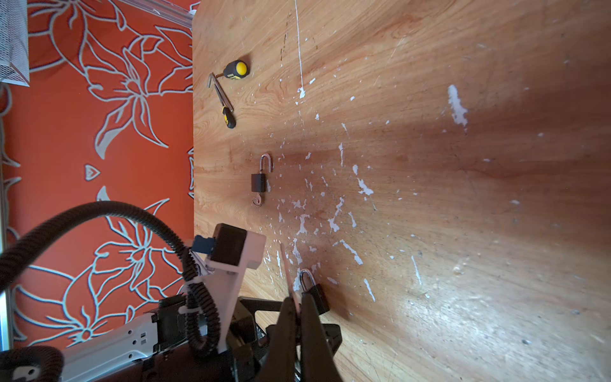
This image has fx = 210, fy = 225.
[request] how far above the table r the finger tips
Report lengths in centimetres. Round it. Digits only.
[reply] 12
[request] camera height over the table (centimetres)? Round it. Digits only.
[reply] 18
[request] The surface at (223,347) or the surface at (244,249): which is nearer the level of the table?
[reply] surface at (244,249)
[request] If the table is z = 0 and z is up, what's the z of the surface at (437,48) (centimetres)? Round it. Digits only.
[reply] 0
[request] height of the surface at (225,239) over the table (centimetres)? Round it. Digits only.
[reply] 11
